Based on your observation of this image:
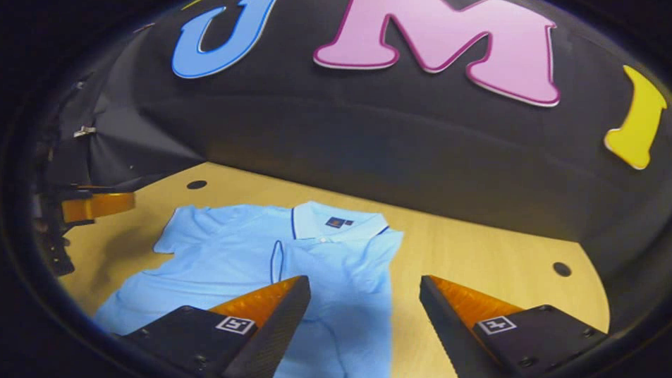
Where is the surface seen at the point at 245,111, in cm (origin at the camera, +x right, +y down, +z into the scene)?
(-21.3, -20.3, 42.4)

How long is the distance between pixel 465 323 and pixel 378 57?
0.354m

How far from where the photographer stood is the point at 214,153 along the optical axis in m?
0.579

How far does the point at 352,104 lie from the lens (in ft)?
1.105

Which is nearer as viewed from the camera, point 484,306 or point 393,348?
point 484,306

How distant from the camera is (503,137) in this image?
0.258 m

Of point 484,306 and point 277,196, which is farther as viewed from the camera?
point 277,196

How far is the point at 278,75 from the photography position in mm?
332

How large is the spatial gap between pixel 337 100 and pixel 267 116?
16.8 centimetres

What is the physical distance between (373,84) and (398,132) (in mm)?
106

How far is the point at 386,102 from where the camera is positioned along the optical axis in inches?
12.28

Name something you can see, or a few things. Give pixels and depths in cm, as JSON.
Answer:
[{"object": "light blue polo shirt", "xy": [251, 257], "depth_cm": 30.7}]

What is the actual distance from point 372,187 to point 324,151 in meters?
0.136

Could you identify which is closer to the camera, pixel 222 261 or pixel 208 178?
pixel 222 261

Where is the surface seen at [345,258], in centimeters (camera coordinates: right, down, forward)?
(1.4, 12.6, 32.9)

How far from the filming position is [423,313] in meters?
0.225

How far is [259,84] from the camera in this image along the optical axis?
0.358 m

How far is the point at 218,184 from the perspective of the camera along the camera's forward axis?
520 millimetres
